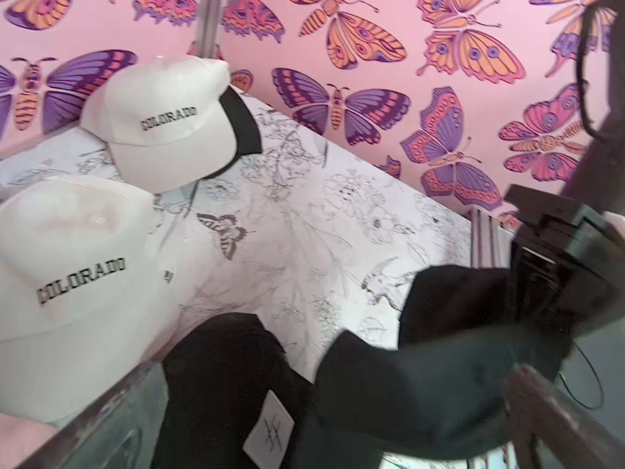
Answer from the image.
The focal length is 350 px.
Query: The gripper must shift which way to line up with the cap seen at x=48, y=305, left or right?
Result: Left
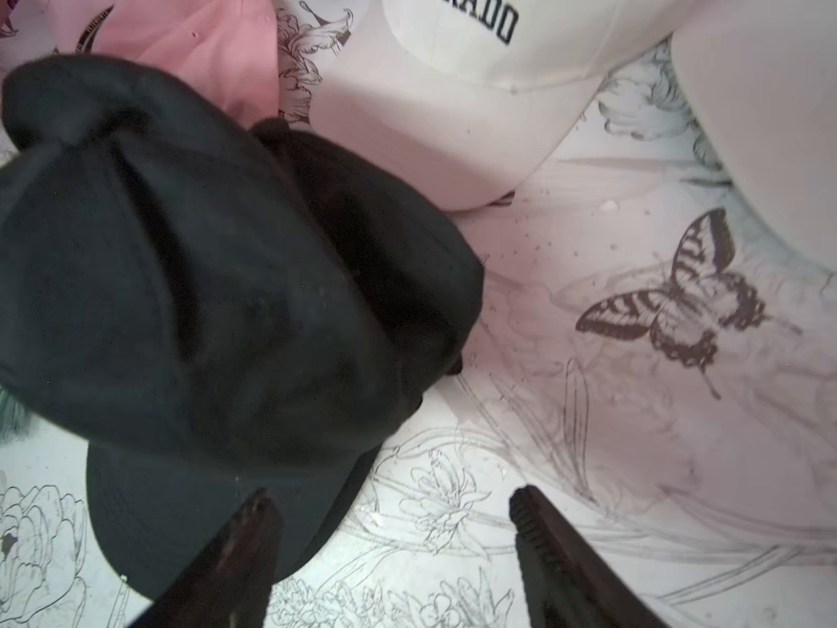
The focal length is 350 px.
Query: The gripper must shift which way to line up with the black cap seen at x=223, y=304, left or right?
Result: Left
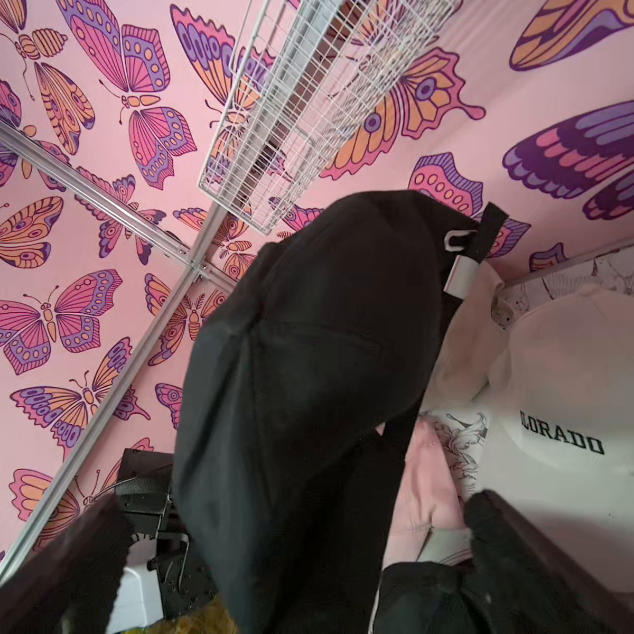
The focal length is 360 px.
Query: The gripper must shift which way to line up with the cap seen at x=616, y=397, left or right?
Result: Right
